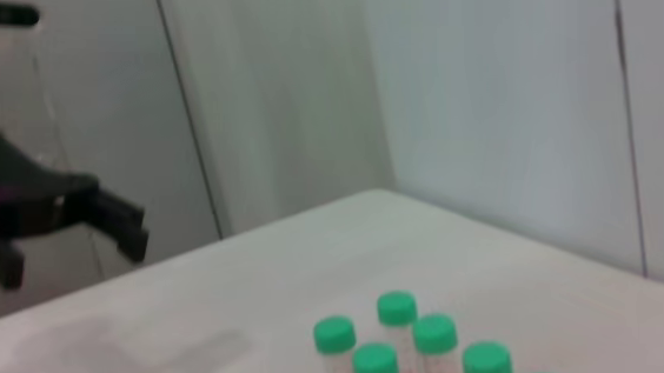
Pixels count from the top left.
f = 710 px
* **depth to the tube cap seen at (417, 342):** 386 millimetres
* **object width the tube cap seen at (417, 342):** 23 millimetres
